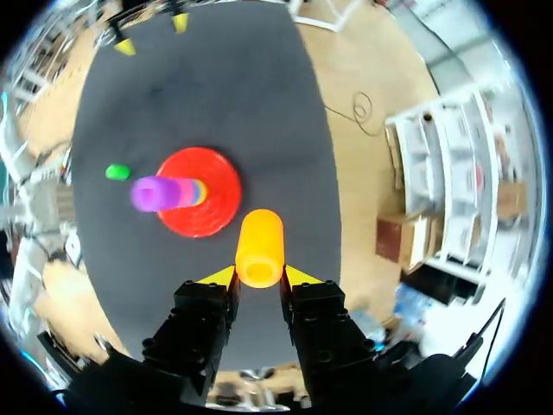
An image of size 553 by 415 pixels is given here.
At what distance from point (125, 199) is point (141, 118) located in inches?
7.33

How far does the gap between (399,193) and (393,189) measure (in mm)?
92

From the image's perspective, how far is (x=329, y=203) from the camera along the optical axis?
15.10 inches

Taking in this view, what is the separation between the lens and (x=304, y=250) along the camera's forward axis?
385 mm

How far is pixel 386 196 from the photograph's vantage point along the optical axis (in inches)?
49.91

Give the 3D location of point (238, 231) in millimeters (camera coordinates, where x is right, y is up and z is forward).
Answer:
(-57, -59, 362)

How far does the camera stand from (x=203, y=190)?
0.987 feet

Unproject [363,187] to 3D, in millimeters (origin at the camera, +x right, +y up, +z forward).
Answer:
(722, 111, 1224)

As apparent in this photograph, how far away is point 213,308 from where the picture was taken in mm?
71

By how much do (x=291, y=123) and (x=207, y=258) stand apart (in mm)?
335

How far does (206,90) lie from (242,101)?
3.34 inches

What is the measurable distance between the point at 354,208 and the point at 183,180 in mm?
1259

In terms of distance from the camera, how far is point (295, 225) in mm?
377

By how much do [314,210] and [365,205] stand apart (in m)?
1.081

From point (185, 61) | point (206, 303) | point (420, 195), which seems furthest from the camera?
point (420, 195)

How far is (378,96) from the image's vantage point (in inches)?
46.88

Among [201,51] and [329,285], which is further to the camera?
[201,51]

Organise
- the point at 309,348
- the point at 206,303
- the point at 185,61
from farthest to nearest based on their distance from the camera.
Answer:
the point at 185,61
the point at 206,303
the point at 309,348

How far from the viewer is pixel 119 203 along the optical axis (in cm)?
31.8

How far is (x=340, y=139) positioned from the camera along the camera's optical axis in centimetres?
116.5

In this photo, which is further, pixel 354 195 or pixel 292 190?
pixel 354 195

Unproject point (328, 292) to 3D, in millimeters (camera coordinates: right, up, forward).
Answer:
(30, -44, 77)

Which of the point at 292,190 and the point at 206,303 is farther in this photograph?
the point at 292,190
